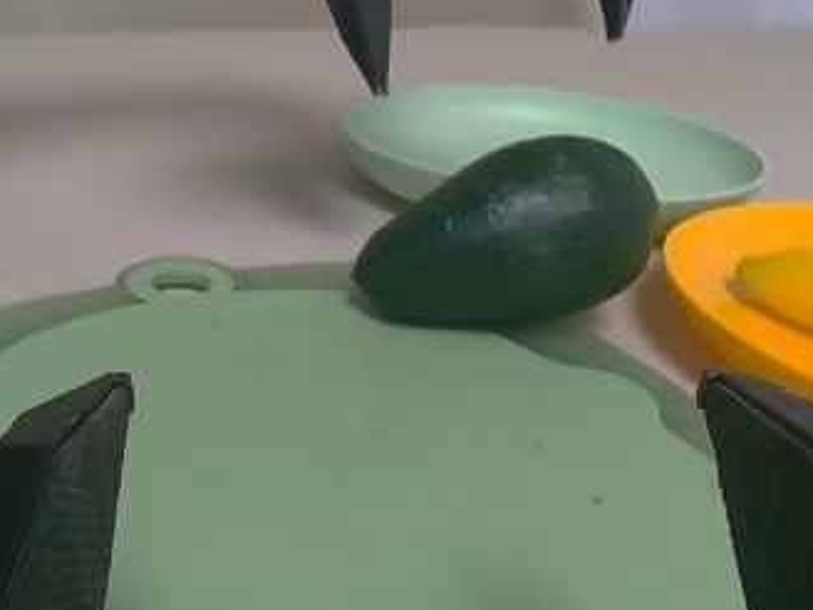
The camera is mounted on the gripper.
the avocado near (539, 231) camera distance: 276 mm
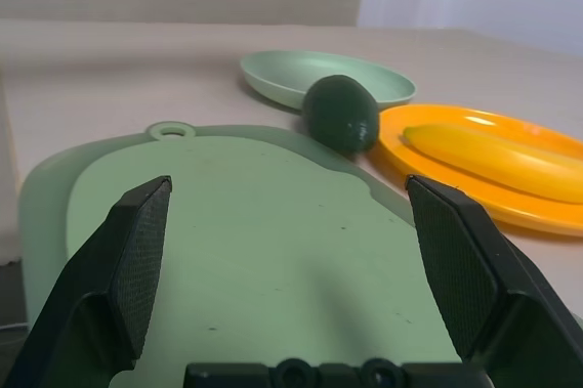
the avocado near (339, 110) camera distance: 296 mm
